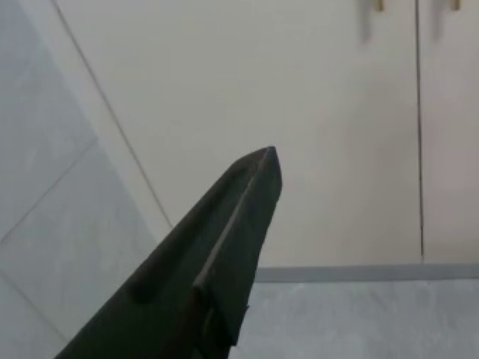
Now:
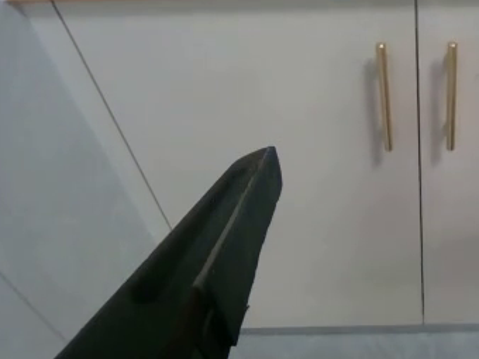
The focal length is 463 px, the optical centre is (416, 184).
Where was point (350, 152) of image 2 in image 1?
[333, 21]
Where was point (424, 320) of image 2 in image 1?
[424, 258]
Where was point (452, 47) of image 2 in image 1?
out of view
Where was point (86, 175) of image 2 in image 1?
[8, 41]
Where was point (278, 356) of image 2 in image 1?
[258, 303]
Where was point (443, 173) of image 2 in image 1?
[445, 53]
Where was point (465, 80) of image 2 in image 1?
out of view
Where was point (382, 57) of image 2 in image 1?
out of view
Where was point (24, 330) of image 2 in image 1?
out of view
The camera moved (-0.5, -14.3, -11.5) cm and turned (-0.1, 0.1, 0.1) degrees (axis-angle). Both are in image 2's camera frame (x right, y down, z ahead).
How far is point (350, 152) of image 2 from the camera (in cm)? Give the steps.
Match in image 1: (333, 21)
Lens distortion: small
Without the rotation = (333, 21) rotated by (0.1, -0.1, -0.1) degrees = (332, 20)
Disparity in y = 20 − 152 = -132 px
Pixels from centre = 20 − 184 = -164 px
Depth = (focal length × move down − pixels from centre × move ahead) / disparity = (463 × (-14.3) − (-164) × (-11.5)) / (-132) = (-6620.9 − 1886) / (-132) = -8506.9 / (-132) = 64.4 cm
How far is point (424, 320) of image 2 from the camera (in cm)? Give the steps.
Match in image 1: (424, 258)
Lens distortion: small
Without the rotation = (424, 258) rotated by (0.1, -0.1, -0.1) degrees = (423, 257)
Disparity in y = 257 − 320 = -63 px
Pixels from centre = 257 − 184 = 73 px
Depth = (focal length × move down − pixels from centre × move ahead) / disparity = (463 × (-14.3) − 73 × (-11.5)) / (-63) = (-6620.9 − (-839.5)) / (-63) = -5781.4 / (-63) = 91.8 cm
